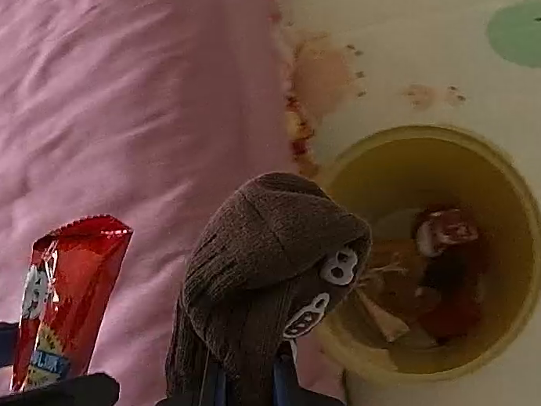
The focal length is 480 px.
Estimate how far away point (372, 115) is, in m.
0.789
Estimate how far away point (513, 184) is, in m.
0.453
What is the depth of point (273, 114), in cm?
46.8
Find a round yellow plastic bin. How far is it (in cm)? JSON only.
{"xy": [521, 214], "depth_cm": 46.2}
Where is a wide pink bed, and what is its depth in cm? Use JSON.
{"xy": [29, 41], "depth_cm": 38.8}
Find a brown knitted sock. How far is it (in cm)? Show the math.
Pixel: (262, 284)
Edges: (186, 274), (308, 331)
Apparent size = √((308 - 186)² + (331 - 274)²) = 135 px
True size ≈ 3.5 cm
Depth = focal length × true size / apparent size = 480 × 3.5 / 135 = 12.4 cm
